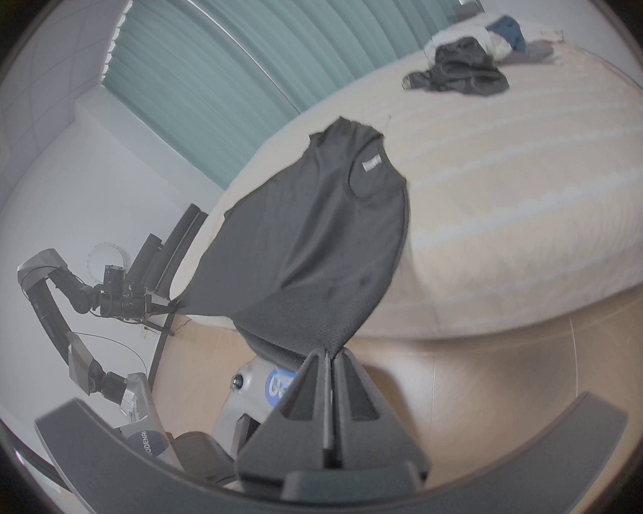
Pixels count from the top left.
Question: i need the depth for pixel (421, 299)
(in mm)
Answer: 167 millimeters

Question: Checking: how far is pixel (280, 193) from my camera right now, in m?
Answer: 0.421 meters

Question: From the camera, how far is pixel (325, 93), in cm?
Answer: 129.1 centimeters

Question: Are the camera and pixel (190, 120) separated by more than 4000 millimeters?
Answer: no

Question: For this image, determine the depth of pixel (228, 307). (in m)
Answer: 0.323 meters

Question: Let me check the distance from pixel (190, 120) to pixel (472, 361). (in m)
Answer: 2.902 meters

